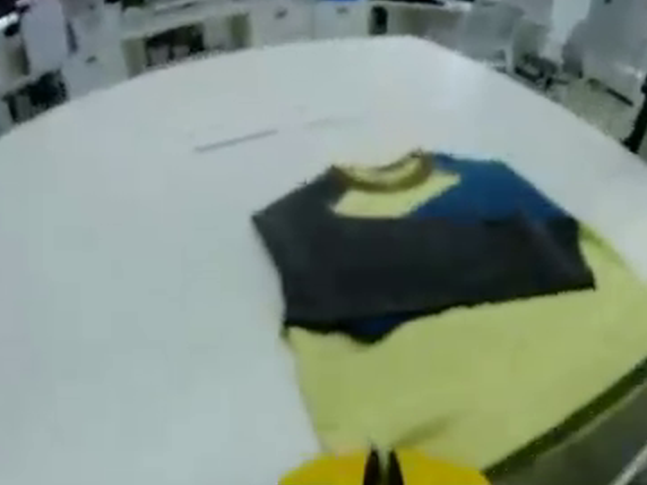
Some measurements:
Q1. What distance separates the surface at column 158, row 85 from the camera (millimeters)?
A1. 818 mm.

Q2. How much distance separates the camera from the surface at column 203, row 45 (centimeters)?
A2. 418.2 cm.

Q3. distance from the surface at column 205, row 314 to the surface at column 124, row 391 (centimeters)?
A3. 9.3 cm.

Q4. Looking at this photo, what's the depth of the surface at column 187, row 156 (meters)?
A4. 0.509 m.

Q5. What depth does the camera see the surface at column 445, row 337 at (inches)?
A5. 10.7 in.

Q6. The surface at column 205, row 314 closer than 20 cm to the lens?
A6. Nope.

